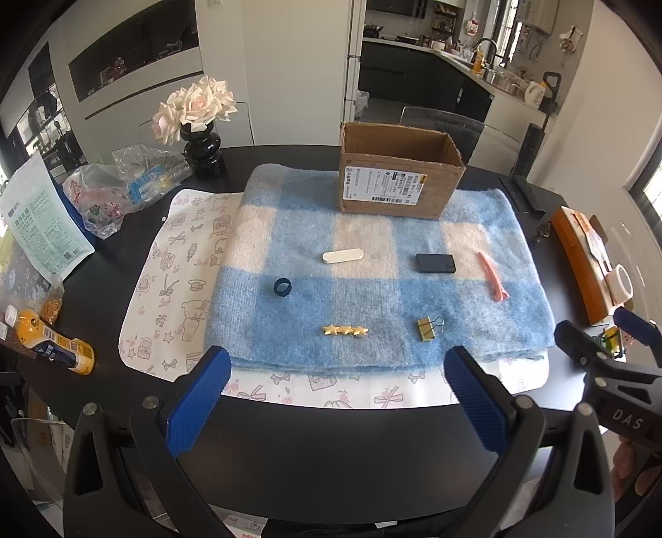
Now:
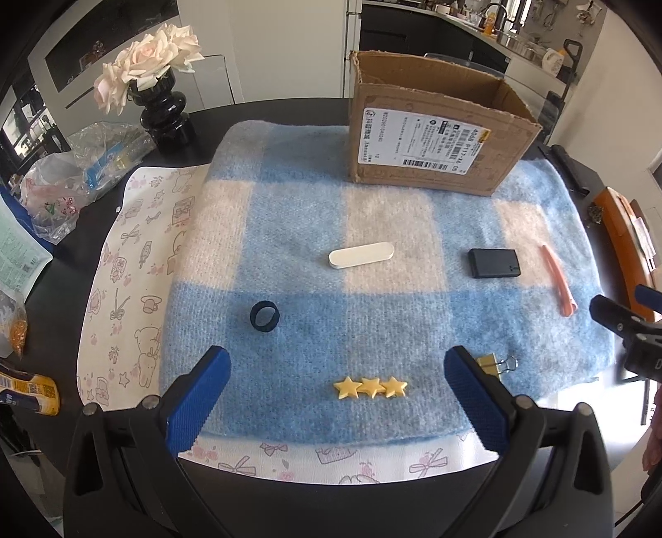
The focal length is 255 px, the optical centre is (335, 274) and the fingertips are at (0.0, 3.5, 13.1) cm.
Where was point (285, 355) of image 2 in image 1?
[294, 310]
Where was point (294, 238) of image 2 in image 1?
[301, 245]
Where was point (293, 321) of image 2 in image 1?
[300, 291]
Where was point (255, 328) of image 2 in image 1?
[276, 293]
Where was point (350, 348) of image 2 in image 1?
[333, 309]
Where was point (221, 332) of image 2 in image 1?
[253, 297]
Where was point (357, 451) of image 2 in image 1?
[336, 381]
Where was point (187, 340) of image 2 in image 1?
[231, 301]
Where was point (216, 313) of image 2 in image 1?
[251, 286]
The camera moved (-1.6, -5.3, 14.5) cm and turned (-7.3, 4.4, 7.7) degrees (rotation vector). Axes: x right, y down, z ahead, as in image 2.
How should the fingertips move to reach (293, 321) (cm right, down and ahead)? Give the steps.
Same point in image 1: (300, 291)
Lens distortion: small
Without the rotation = (300, 291) rotated by (7.3, -4.4, -7.7) degrees = (280, 264)
Disparity in y = 264 - 321 = -57 px
Pixels from centre = 264 - 274 = -10 px
Depth = (focal length * move down - pixels from centre * move ahead) / disparity = (255 * (-5.3) - (-10) * 14.5) / (-57) = (-1351.5 - (-145)) / (-57) = -1206.5 / (-57) = 21.2 cm
Right of the camera = (x - centre x) * depth / focal length = (293 - 335) * 21.2 / 255 = -3.5 cm
Down from the camera = (y - centre y) * depth / focal length = (321 - 274) * 21.2 / 255 = 3.9 cm
From the fingertips = (right, down, depth) - fingertips = (-3.5, 3.9, 21.2) - (0.0, 3.5, 13.1) = (-3.5, 0.4, 8.1) cm
If I closed now, would that point be between the fingertips? no
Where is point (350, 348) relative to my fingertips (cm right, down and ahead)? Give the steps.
Same point in image 1: (333, 309)
Lens distortion: small
Without the rotation = (333, 309) rotated by (7.3, -4.4, -7.7) degrees = (316, 278)
Disparity in y = 278 - 348 = -70 px
Pixels from centre = 278 - 274 = 4 px
Depth = (focal length * move down - pixels from centre * move ahead) / disparity = (255 * (-5.3) - 4 * 14.5) / (-70) = (-1351.5 - 58) / (-70) = -1409.5 / (-70) = 20.1 cm
Right of the camera ~ 1.2 cm
Down from the camera ~ 6.0 cm
From the fingertips = (right, down, depth) - fingertips = (1.2, 6.0, 20.1) - (0.0, 3.5, 13.1) = (1.2, 2.5, 7.0) cm
If I closed now, would that point be between the fingertips? no
